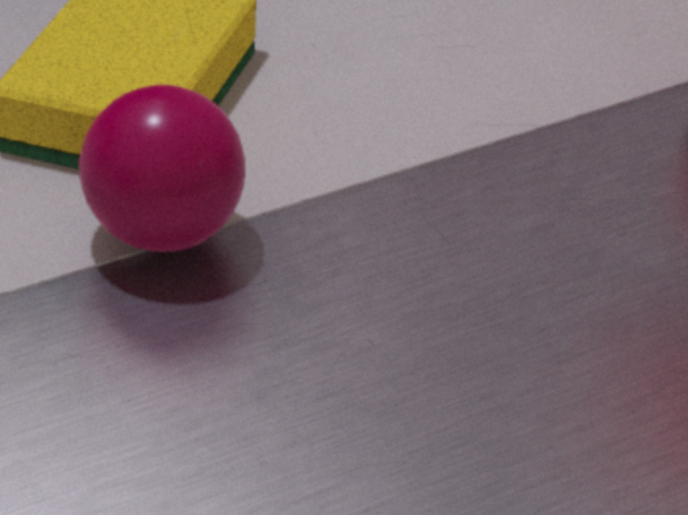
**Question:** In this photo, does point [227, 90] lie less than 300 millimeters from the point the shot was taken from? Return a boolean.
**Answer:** false

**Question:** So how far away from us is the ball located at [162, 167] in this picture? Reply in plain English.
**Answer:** It's roughly 613 millimeters from the lens.

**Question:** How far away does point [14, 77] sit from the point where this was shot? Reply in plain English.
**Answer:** About 684 millimeters from the camera.

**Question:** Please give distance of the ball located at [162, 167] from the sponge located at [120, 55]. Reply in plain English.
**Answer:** Looks like 102 millimeters.

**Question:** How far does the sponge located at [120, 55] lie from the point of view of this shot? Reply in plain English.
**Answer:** I'd estimate 700 millimeters.

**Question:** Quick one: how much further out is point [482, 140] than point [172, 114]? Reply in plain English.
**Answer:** 98 millimeters.

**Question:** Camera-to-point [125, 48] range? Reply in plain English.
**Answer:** Point [125, 48] sits about 705 millimeters away.

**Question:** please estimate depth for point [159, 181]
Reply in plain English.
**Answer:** It's roughly 613 millimeters from the lens.

